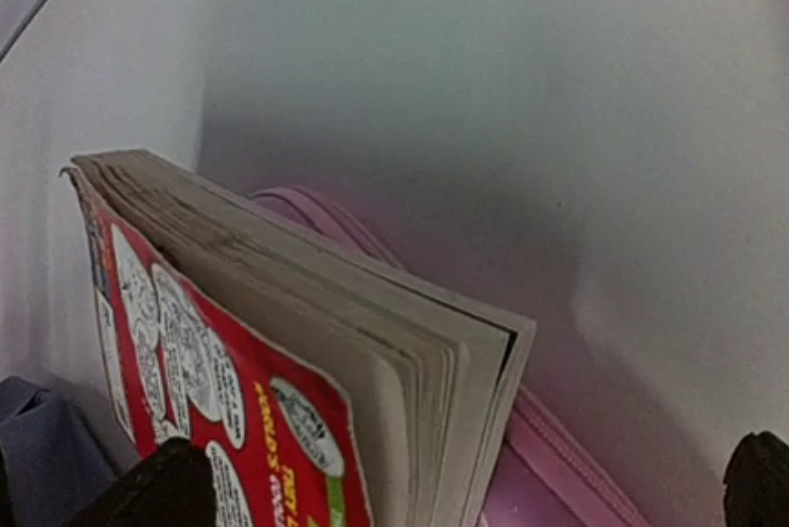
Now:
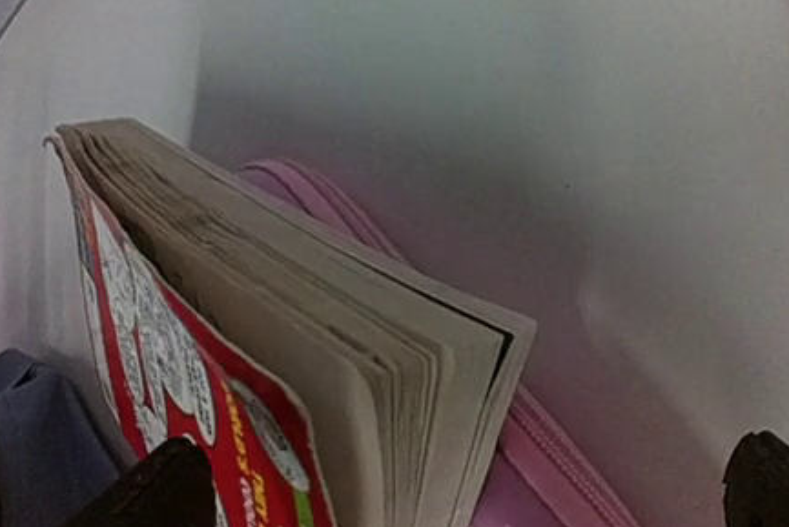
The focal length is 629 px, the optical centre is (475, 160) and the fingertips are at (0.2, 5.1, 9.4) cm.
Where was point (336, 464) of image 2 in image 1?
[369, 447]
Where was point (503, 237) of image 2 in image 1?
[501, 249]
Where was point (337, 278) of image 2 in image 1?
[359, 289]
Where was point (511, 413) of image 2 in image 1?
[515, 407]
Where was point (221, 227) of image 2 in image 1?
[246, 246]
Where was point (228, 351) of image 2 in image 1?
[270, 350]
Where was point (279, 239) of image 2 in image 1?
[302, 256]
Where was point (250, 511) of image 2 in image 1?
[278, 506]
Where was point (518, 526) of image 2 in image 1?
[525, 509]
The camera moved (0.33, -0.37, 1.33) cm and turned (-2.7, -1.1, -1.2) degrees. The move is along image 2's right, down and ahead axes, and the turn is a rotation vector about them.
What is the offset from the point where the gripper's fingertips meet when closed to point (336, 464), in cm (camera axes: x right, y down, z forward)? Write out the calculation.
Match in image 1: (369, 447)
Lens distortion: too large to triangulate
Estimated depth ≈ 9.2 cm
Right of the camera ≈ -2.2 cm
Down from the camera ≈ 4.9 cm
Offset = (right, down, depth) - fingertips = (-2.2, 4.9, 9.2) - (0.2, 5.1, 9.4) = (-2.4, -0.2, -0.2) cm
Between the fingers? maybe
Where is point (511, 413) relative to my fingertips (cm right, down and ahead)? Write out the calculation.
Match in image 1: (515, 407)
Lens distortion: small
Corrected for the turn = (515, 407) rotated by (2.7, 1.1, 1.2) degrees = (522, 375)
Parallax in y = 375 - 413 = -38 px
Pixels from centre = 375 - 160 = 215 px
Depth = (focal length · move down - pixels from centre · move ahead) / parallax = (629 · (-0.37) - 215 · 1.33) / (-38) = (-232.73 - 285.95) / (-38) = -518.68 / (-38) = 13.6 cm
Right of the camera ≈ 0.8 cm
Down from the camera ≈ 5.8 cm
Offset = (right, down, depth) - fingertips = (0.8, 5.8, 13.6) - (0.2, 5.1, 9.4) = (0.6, 0.7, 4.2) cm
Between the fingers? no
